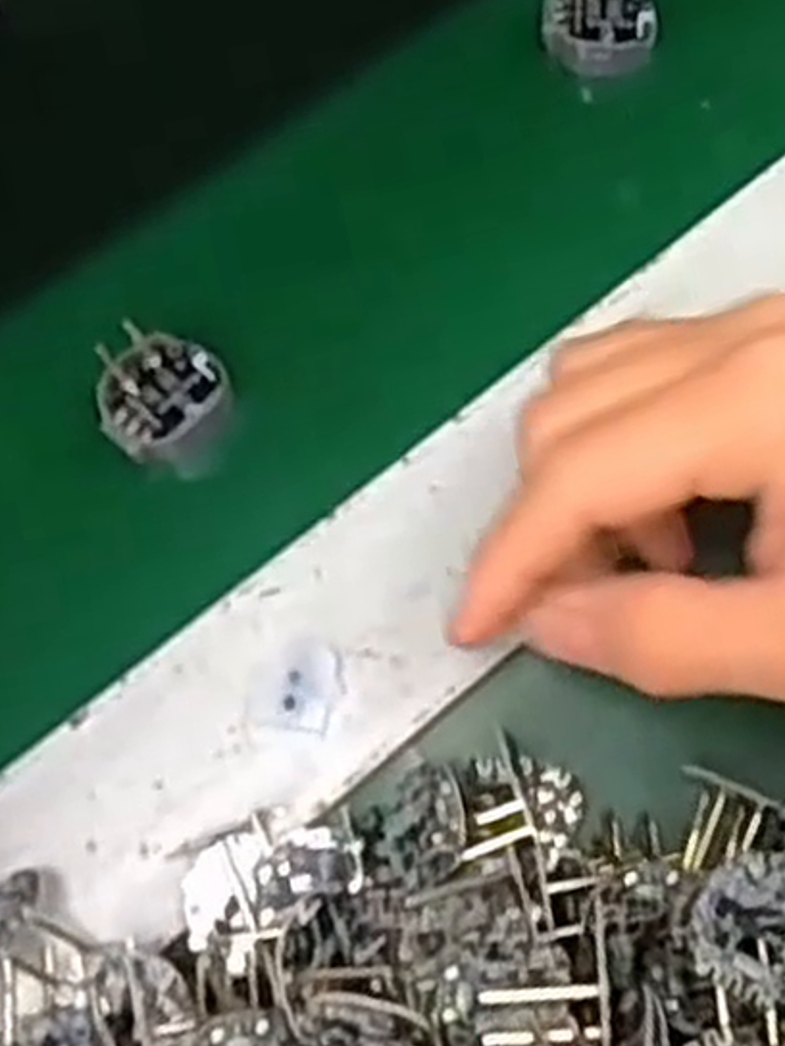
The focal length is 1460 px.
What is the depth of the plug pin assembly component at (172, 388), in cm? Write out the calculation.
Edges: (162, 331), (162, 468)
Real span ~ 3.2 cm
Span in the image = 468 - 331 = 137 px
Distance = focal length * real span / span in the image = 1460 * 3.2 / 137 = 34.1 cm
